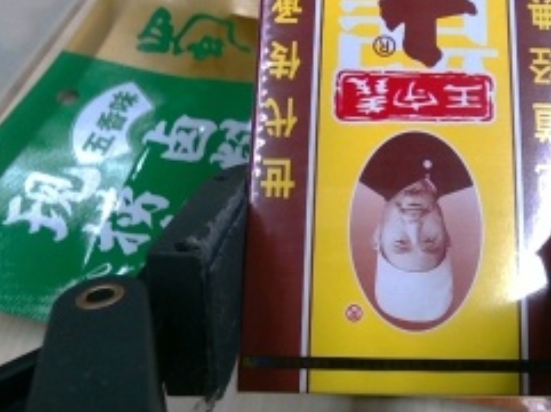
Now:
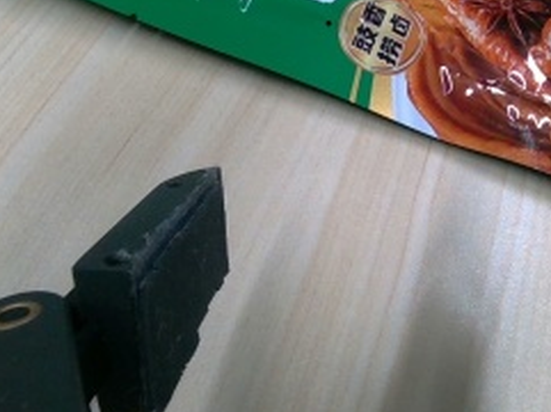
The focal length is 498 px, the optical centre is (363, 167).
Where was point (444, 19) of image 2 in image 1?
hidden
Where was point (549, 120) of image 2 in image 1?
hidden
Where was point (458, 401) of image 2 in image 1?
out of view
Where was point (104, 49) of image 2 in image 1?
hidden
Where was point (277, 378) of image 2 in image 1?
out of view
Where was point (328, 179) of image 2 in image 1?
out of view
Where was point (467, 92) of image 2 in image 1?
hidden
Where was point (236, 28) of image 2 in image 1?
hidden
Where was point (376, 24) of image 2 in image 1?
hidden
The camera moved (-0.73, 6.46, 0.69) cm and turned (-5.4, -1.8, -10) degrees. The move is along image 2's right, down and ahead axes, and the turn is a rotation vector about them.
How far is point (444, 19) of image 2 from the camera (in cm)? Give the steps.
Match in image 1: hidden, so can't triangulate
Depth ≈ 15.4 cm
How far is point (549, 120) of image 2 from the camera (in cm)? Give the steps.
Match in image 1: hidden, so can't triangulate
Depth ≈ 14.8 cm
